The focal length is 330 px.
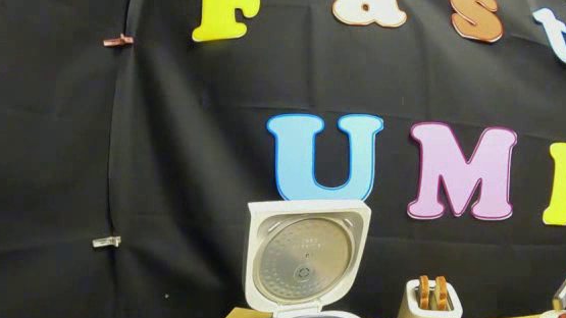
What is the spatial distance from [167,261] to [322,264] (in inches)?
24.31

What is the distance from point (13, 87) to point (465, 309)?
136.5 cm

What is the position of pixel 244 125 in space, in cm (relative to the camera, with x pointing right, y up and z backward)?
(-11.0, 11.0, -94.0)

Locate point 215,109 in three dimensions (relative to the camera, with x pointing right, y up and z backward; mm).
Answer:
(-197, 171, -956)

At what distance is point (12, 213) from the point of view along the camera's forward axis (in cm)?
55.9

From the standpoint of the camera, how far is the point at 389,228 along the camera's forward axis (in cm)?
82.9

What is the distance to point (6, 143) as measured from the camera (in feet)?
1.83

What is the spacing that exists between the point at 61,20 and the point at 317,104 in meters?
0.80

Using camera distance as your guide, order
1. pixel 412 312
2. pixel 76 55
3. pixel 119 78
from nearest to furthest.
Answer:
pixel 412 312 < pixel 76 55 < pixel 119 78

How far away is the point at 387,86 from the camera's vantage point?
2.900ft

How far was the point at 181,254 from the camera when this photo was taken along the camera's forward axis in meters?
0.94

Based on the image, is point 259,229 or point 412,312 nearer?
point 259,229

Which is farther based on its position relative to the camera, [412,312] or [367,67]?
[367,67]

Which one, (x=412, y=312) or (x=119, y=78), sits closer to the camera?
(x=412, y=312)

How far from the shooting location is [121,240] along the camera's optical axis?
91.9 centimetres

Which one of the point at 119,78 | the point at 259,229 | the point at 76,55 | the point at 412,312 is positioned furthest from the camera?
the point at 119,78

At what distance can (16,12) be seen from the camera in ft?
1.82

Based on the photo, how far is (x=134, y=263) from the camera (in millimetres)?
926

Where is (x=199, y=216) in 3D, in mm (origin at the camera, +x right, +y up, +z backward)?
(-246, -194, -931)

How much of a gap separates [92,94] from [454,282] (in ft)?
4.01

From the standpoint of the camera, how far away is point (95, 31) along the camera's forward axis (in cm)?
85.7

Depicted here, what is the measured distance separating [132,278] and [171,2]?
3.653 feet

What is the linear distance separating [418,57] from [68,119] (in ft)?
3.35
